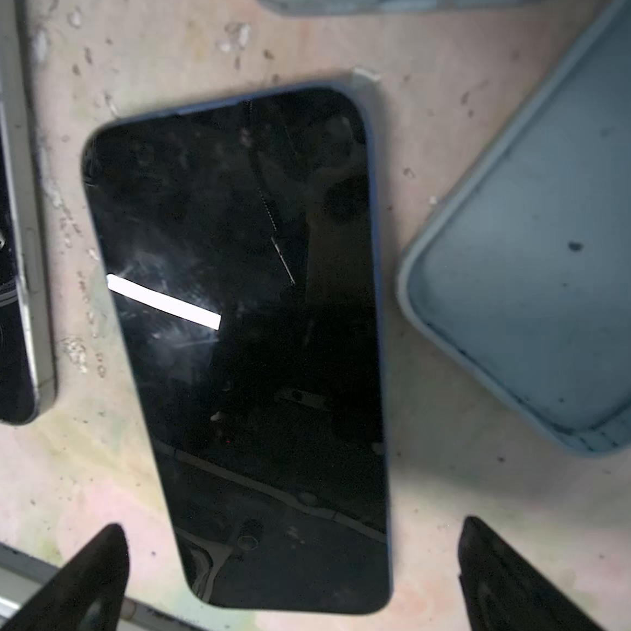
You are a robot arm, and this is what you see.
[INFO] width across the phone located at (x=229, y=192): 7.1 cm
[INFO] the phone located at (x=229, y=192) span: 14.6 cm
